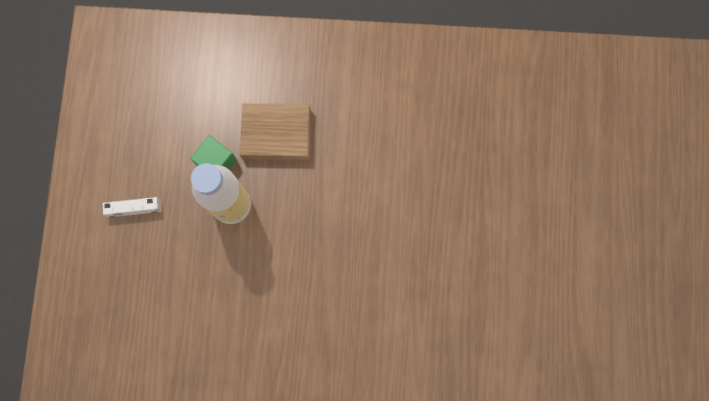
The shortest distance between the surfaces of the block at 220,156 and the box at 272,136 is 0.006 meters.
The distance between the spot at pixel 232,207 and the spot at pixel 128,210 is 0.146 meters.
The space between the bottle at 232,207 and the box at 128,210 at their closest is 0.059 meters.
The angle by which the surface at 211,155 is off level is 0 deg.
